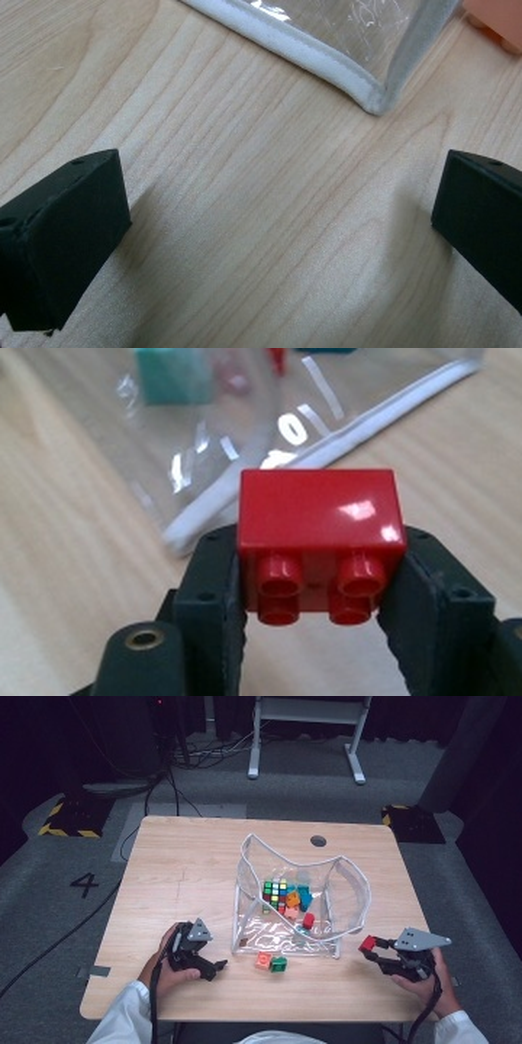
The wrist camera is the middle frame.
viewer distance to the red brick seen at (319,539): 8.0 cm
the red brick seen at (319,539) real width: 3.0 cm
